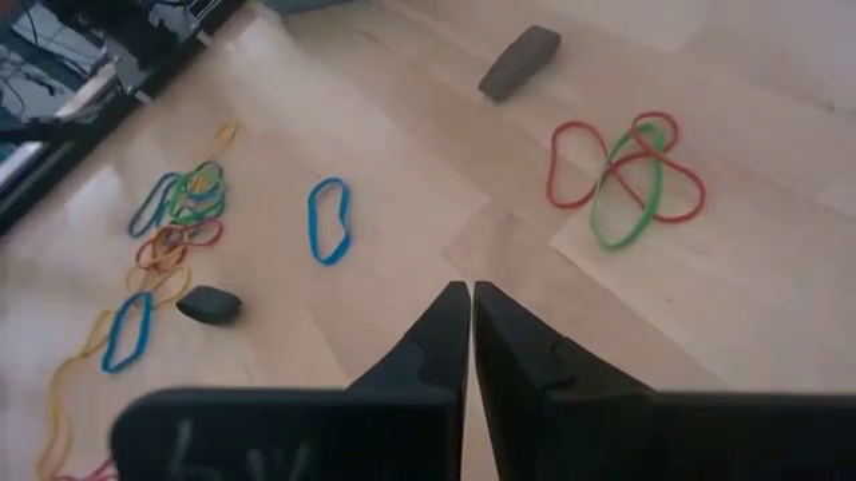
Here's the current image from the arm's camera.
**Question:** width check, the small dark block seen at column 530, row 52 vs 0.06 m: is it wider
**Answer:** No.

**Question:** In the real world, how long is the small dark block seen at column 530, row 52 (meters)? Leave out the unit.
**Answer:** 0.060

